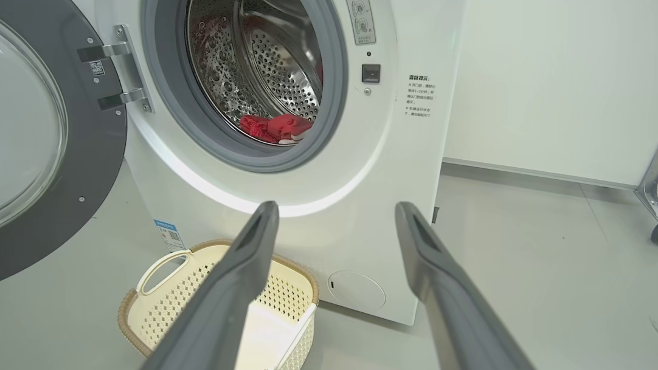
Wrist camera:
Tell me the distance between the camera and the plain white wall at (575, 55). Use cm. 67.8 cm
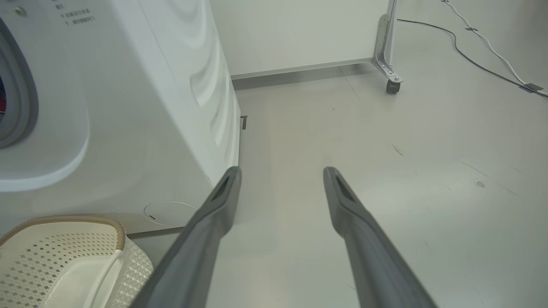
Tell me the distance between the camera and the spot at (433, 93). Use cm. 72.2 cm
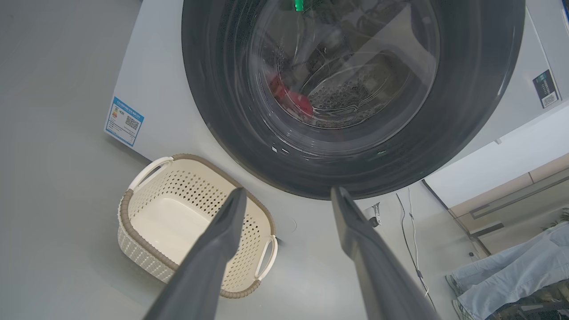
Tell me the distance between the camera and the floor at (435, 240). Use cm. 186.7 cm
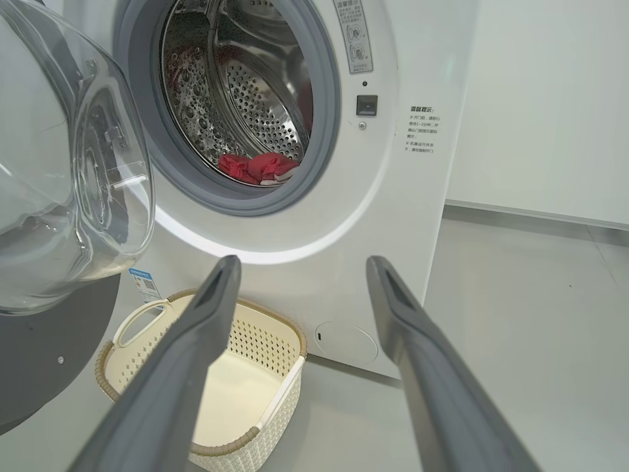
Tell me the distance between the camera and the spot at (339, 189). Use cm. 39.1 cm
